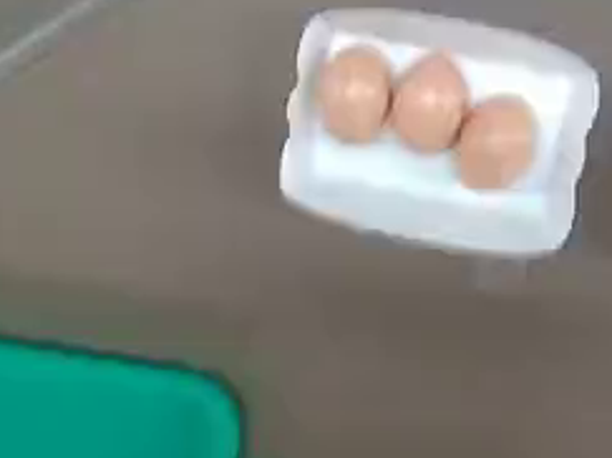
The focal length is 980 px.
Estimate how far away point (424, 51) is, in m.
0.567
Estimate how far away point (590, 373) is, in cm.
62.3
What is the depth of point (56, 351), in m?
0.624
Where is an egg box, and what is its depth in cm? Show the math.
Pixel: (389, 189)
Edge pixels: (287, 101), (584, 161)
Apparent size = √((584 − 287)² + (161 − 101)²) = 303 px
True size ≈ 17.6 cm
Distance = focal length × true size / apparent size = 980 × 17.6 / 303 = 56.9 cm
